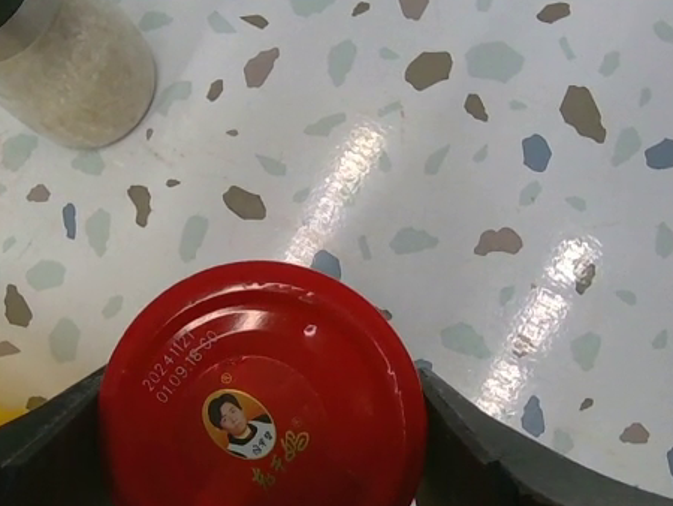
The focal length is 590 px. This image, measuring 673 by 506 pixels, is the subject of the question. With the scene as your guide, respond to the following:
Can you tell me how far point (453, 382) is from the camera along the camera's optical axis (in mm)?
242

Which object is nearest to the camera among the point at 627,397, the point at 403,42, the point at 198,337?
the point at 198,337

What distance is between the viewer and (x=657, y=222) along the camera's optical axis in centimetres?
24.6

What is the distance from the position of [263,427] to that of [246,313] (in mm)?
22

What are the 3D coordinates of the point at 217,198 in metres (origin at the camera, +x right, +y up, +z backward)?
(-0.053, 0.024, -0.255)

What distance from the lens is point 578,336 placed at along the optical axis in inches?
9.52

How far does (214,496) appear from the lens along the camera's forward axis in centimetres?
10.9

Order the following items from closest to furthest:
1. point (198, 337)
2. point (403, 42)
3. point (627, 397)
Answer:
1. point (198, 337)
2. point (627, 397)
3. point (403, 42)

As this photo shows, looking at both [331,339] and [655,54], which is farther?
[655,54]

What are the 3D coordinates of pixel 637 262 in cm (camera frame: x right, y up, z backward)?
(12.3, -0.4, -24.4)

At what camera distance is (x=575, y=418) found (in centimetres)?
23.8

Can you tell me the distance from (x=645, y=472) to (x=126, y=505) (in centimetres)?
21.0

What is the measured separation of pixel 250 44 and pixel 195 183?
6.7 cm

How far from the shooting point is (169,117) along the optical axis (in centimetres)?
26.1

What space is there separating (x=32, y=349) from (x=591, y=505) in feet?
0.815

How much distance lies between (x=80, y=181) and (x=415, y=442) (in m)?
0.210

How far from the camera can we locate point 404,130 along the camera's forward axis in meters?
0.255

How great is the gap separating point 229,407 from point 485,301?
0.518 ft

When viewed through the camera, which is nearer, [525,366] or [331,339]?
[331,339]

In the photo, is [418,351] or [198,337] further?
[418,351]

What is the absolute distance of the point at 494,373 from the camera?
0.241 meters

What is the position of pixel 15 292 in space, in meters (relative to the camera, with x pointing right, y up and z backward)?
(-0.146, -0.018, -0.254)

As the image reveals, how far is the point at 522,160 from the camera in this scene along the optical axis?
25.2 cm
